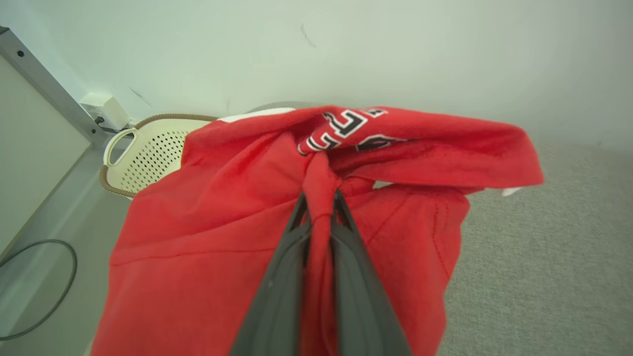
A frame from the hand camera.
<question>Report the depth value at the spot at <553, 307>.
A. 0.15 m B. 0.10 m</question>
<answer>A.</answer>
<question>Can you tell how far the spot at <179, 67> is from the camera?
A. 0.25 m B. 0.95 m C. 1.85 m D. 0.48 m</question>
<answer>D.</answer>
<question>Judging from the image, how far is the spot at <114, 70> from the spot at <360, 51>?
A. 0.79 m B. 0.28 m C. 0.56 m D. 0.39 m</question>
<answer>C.</answer>
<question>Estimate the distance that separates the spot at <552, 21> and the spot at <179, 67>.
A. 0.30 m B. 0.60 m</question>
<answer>B.</answer>
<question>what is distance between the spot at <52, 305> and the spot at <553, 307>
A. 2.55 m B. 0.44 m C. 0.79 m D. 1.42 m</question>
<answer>C.</answer>
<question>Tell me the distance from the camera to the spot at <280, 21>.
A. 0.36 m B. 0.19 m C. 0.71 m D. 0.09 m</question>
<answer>A.</answer>
